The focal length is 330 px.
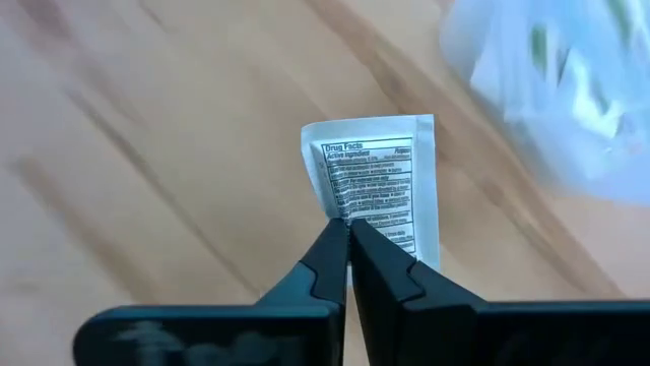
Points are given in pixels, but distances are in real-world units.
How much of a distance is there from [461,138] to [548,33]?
0.06 meters

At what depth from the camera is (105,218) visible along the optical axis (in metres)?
0.16

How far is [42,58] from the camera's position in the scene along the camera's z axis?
0.16 m

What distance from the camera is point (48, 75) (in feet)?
0.52

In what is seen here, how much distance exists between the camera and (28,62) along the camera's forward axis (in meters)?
0.16

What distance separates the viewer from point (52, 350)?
6.01 inches

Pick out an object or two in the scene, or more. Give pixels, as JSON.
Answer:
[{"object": "printed packet", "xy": [381, 178]}]

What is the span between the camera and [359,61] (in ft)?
0.56

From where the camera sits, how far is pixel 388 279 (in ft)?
0.22

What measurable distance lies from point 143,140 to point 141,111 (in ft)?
0.05

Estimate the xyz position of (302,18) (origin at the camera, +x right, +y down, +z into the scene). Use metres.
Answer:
(-0.011, -0.084, 0.170)

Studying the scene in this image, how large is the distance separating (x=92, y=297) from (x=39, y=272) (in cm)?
2.7

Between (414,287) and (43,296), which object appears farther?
(43,296)

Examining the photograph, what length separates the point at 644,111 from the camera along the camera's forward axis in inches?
6.36

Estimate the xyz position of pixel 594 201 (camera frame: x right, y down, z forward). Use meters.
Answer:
(0.148, 0.011, 0.177)

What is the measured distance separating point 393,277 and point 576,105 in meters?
0.15

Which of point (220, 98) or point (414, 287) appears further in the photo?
point (220, 98)
